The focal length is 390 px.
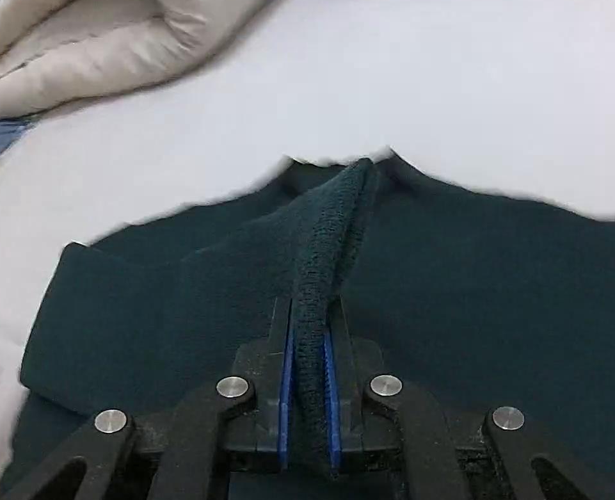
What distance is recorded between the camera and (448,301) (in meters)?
0.22

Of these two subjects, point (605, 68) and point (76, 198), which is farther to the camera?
point (76, 198)

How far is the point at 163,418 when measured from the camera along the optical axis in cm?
7.6

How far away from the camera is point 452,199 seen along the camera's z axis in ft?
0.85

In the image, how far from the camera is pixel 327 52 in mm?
456

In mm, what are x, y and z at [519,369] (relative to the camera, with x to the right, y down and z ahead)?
(111, 65, 181)

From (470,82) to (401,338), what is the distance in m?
0.27

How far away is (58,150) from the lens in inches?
22.57

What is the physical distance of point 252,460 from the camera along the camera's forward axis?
72 millimetres

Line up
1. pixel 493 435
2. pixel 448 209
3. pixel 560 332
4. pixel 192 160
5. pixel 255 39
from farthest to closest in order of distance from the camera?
pixel 255 39 > pixel 192 160 > pixel 448 209 > pixel 560 332 > pixel 493 435

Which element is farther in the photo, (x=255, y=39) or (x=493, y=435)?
(x=255, y=39)

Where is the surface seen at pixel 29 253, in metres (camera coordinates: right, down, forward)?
(-0.355, 0.011, 0.415)

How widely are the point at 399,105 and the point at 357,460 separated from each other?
1.120ft

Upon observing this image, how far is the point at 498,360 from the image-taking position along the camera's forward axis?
0.19 meters

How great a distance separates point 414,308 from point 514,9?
0.44 m

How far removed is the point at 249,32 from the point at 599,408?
0.67 metres

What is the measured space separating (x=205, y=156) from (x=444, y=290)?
0.29m

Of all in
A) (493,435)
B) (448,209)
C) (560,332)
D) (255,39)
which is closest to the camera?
(493,435)

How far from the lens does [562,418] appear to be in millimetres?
157

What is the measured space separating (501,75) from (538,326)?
264 mm

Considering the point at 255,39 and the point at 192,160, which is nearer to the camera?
the point at 192,160

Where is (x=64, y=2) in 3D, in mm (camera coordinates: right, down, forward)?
(-491, -484, 562)

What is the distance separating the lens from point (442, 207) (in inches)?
10.27
